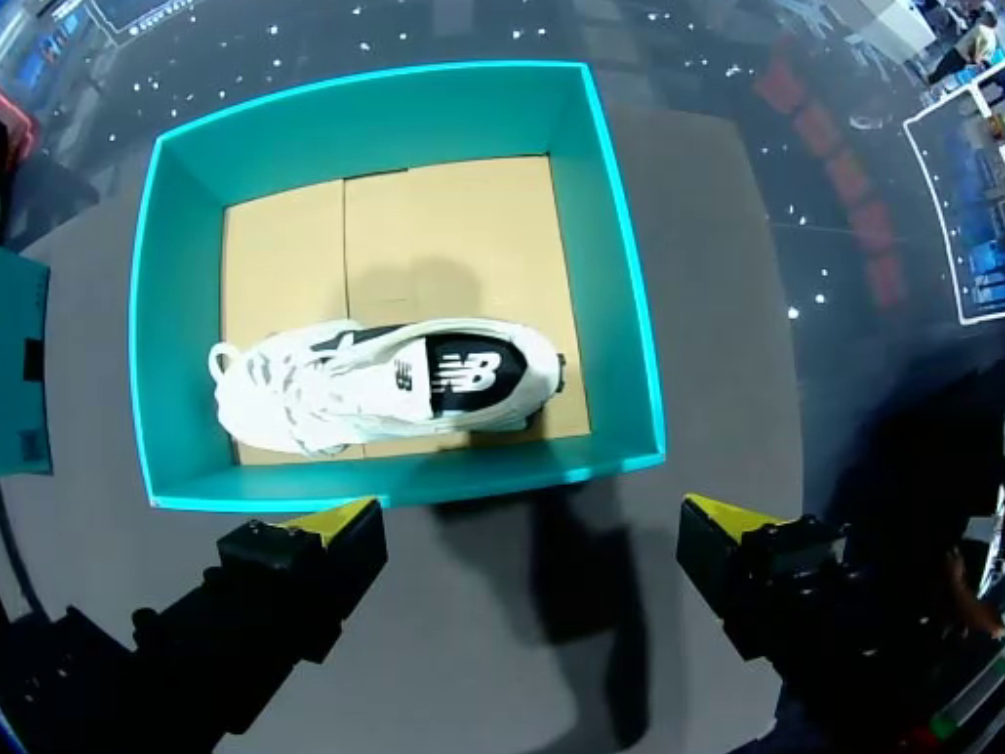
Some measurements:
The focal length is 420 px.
the shoe at pixel [330, 385] aperture needed:
7.7cm
distance camera to the teal shoebox at pixel [395, 120]:
29.4cm
